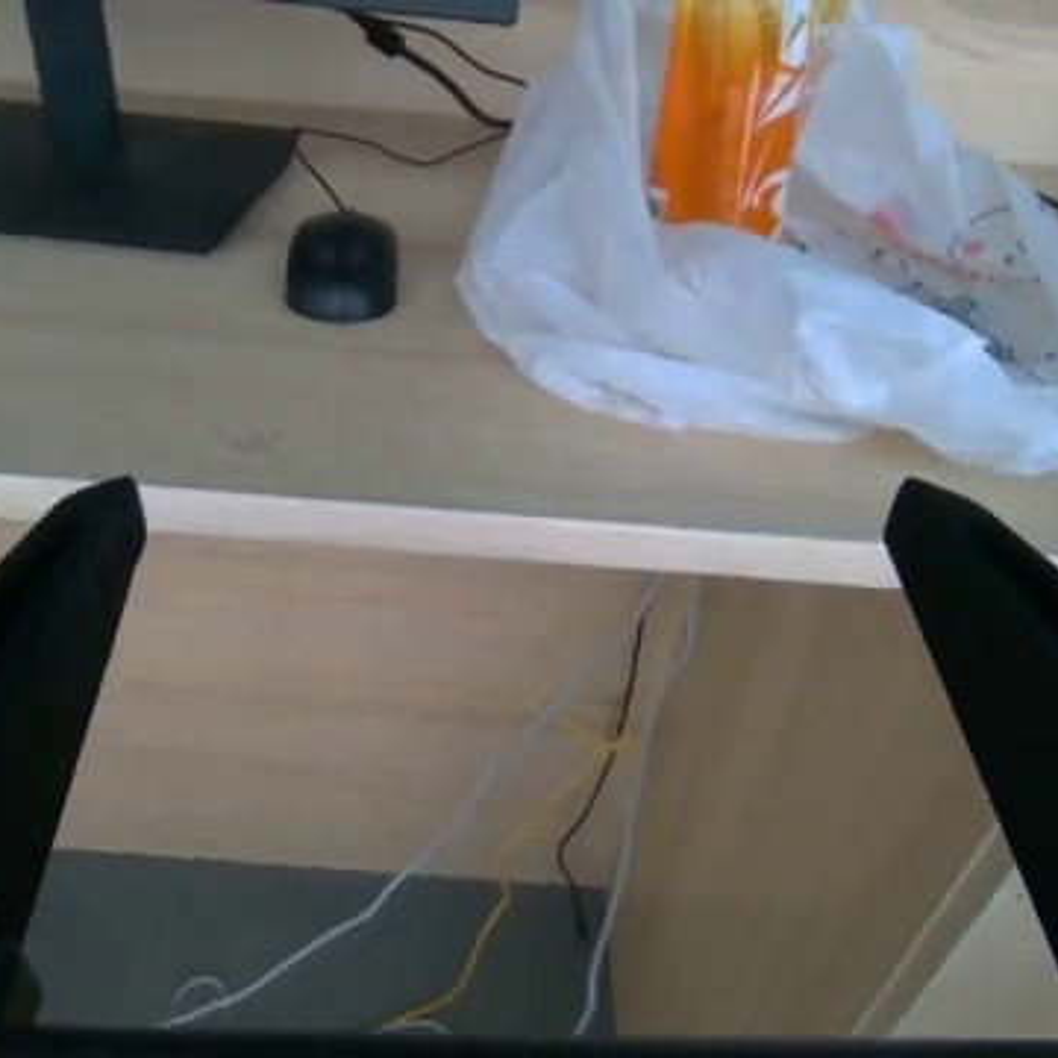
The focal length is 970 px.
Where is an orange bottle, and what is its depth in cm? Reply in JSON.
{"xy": [750, 42], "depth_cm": 37.6}
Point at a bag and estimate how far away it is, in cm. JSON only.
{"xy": [933, 324], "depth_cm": 30.1}
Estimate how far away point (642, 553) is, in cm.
32.4
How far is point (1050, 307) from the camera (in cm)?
42.4
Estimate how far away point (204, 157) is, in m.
0.561
